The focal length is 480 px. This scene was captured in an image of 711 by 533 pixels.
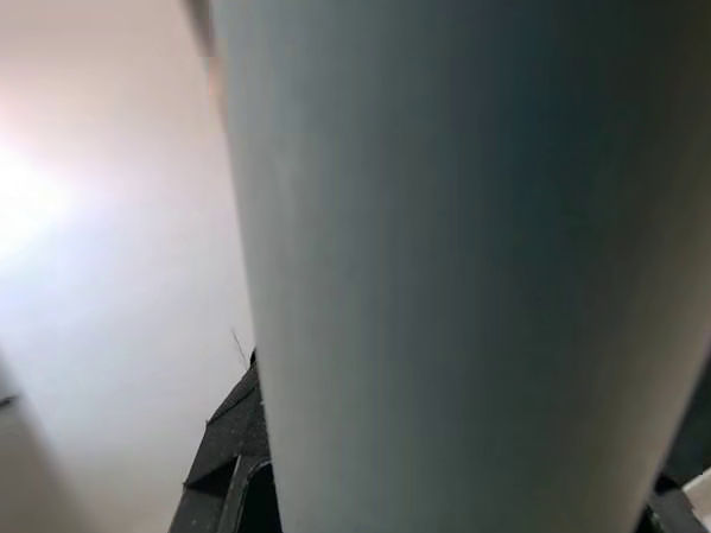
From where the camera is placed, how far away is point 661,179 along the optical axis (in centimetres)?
5.5

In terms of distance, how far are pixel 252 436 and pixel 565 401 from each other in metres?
0.045

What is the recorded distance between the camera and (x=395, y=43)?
0.179 ft

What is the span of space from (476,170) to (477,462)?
38 millimetres

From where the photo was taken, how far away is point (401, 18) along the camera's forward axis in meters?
0.055

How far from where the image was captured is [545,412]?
6.2 centimetres

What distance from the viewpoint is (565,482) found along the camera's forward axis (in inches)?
2.55

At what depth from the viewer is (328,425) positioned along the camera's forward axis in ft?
0.215

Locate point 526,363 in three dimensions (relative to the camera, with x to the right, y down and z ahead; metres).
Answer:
(0.022, 0.012, 0.061)

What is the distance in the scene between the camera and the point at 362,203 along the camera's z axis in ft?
0.189

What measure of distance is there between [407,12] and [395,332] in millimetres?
38

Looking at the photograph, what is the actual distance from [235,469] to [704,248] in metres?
0.068

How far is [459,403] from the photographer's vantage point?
62 mm

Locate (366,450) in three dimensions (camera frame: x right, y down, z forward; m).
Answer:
(0.001, 0.025, 0.064)

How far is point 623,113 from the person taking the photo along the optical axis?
0.053 m

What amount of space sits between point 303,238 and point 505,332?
2.8cm

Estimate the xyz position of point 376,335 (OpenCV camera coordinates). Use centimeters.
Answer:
(0.3, 0.9, 6.1)

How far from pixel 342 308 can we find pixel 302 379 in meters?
0.013
